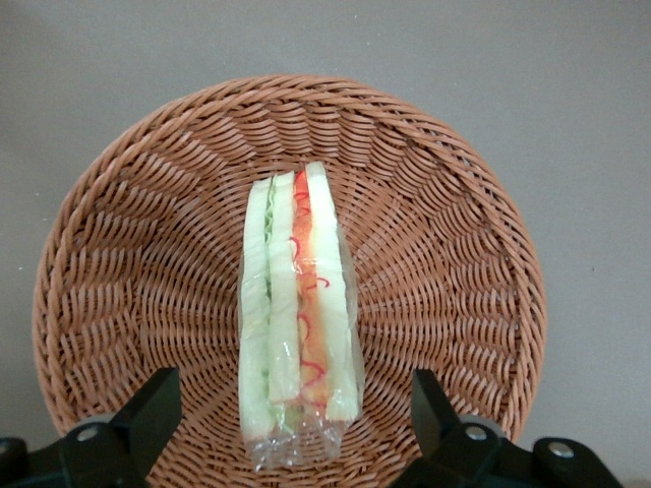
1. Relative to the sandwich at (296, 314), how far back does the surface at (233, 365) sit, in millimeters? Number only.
99
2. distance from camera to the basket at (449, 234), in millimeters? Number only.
257
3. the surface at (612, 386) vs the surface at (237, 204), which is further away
surface at (612, 386)
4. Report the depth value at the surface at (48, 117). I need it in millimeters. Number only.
263
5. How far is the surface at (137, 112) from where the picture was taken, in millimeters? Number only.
265
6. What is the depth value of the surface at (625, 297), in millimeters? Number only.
288
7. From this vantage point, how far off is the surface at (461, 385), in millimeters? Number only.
260
